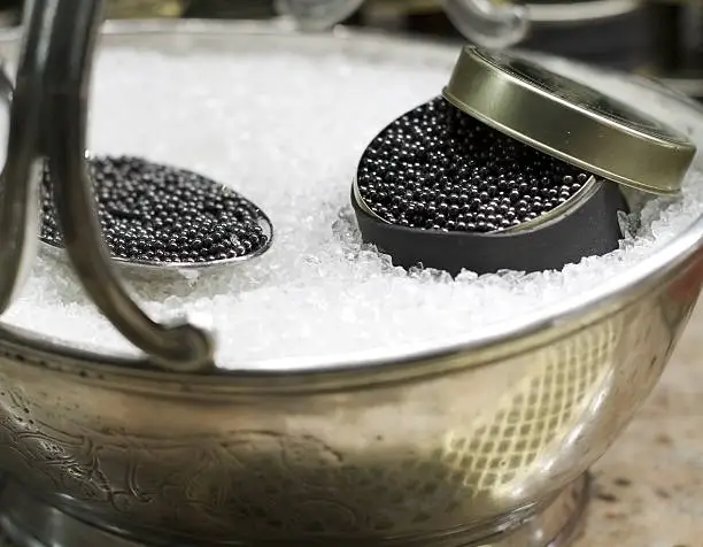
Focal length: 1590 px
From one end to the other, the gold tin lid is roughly 3.1 inches.
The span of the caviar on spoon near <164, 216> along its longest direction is 3.1 inches.
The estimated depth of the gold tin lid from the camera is 19.6 inches.
